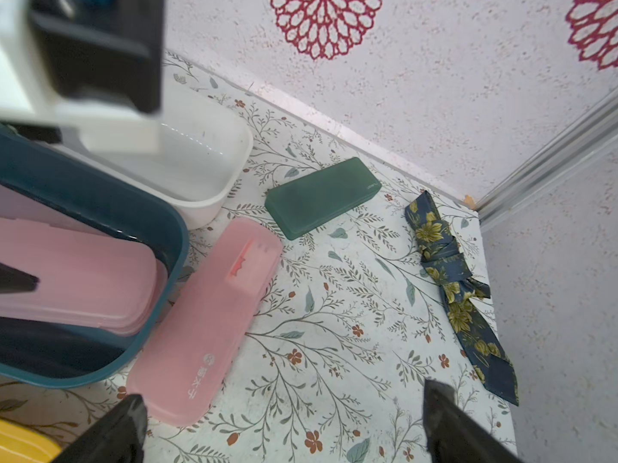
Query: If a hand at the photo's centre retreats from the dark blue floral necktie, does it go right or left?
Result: left
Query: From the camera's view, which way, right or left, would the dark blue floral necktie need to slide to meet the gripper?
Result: left
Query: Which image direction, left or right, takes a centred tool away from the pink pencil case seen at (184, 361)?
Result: right
